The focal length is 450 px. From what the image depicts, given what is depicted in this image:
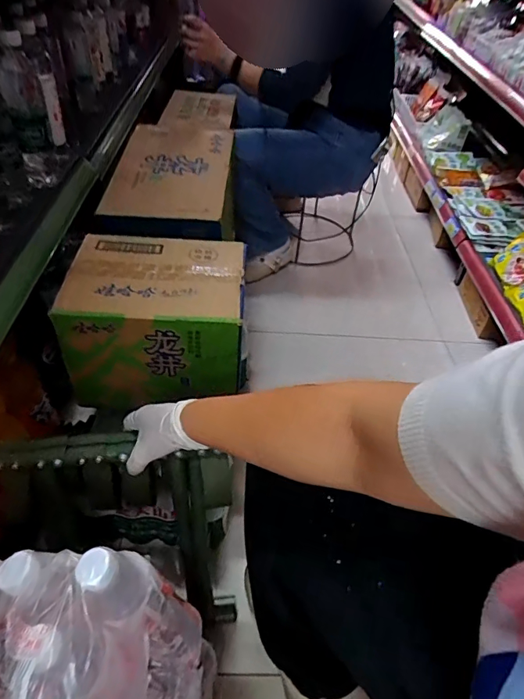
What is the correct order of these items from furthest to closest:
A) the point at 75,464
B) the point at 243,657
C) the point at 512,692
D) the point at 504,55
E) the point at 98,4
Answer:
1. the point at 504,55
2. the point at 98,4
3. the point at 243,657
4. the point at 75,464
5. the point at 512,692

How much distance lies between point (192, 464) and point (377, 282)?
115.0 cm

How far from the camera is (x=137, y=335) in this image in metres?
0.647

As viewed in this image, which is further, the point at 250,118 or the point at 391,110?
the point at 391,110

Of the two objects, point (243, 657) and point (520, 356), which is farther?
point (243, 657)

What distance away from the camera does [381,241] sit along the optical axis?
60.89 inches

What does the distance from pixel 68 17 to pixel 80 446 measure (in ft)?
2.960

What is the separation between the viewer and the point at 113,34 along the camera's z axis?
109.1cm

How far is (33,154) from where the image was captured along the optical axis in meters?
0.697

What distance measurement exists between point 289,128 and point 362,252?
494 mm

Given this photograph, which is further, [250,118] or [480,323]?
[480,323]

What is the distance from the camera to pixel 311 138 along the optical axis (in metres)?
1.177

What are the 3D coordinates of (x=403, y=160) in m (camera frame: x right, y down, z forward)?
(0.642, -0.855, 2.048)

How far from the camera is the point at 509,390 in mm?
253

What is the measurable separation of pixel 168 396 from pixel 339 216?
1302 millimetres

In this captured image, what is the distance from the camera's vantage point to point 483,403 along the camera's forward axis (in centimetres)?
26.5

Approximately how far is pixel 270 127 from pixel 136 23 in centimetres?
46.1

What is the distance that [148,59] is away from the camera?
129.8 centimetres

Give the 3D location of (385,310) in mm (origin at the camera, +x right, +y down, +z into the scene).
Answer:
(402, -128, 1469)

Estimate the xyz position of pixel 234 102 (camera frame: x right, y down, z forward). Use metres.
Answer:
(-0.072, -0.641, 1.177)

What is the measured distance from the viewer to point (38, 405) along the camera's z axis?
76.0 centimetres

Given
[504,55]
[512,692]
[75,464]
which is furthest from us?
[504,55]

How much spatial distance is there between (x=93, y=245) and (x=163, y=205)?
15.6 centimetres
